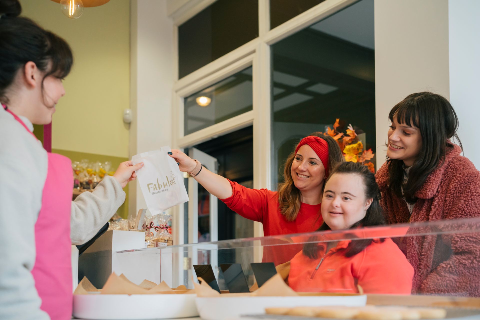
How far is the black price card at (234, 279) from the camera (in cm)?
114.2
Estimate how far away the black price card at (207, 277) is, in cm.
118.6
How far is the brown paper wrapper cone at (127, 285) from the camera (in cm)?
104.7
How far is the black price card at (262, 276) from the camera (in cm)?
105.7
